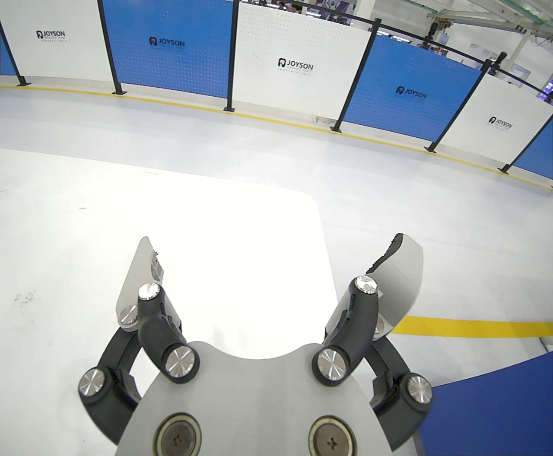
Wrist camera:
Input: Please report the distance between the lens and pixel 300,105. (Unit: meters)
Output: 2.51 meters
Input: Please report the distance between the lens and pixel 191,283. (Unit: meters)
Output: 0.28 meters
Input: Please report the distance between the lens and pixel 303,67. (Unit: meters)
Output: 2.24 meters
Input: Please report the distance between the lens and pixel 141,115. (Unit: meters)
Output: 2.18 meters
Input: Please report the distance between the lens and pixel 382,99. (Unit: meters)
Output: 2.45 meters
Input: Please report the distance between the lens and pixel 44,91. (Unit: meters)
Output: 2.39 meters
